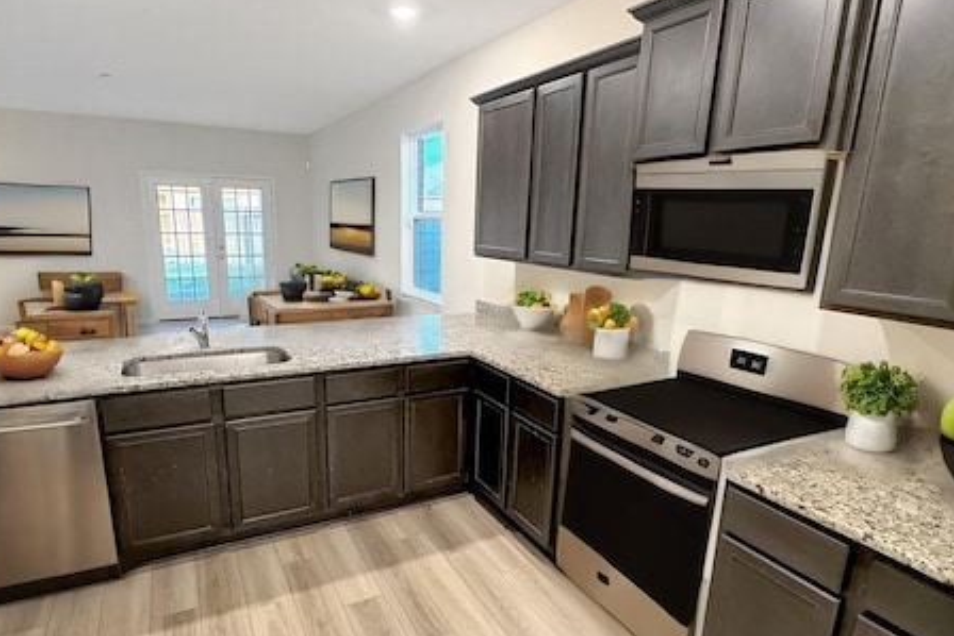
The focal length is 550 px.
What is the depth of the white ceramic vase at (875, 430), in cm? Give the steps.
Endpoints: (844, 432), (898, 432)
Physical span ≈ 15.8 cm
Apparent span = 898 - 844 = 54 px
Depth = focal length · physical span / apparent span = 550 · 15.8 / 54 = 160.9 cm
